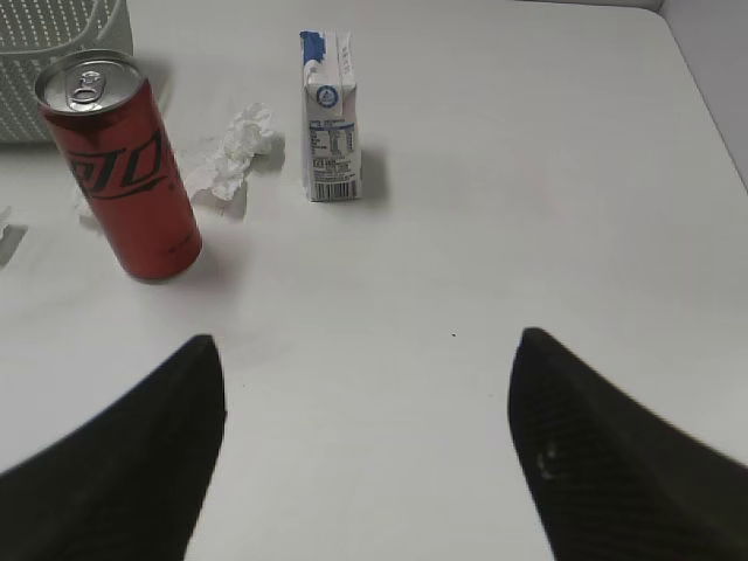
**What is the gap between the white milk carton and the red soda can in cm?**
roughly 8.3 centimeters

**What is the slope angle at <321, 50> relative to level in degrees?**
roughly 11 degrees

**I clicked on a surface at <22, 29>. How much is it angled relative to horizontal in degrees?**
roughly 72 degrees

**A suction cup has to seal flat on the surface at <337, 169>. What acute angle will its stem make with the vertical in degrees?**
roughly 90 degrees

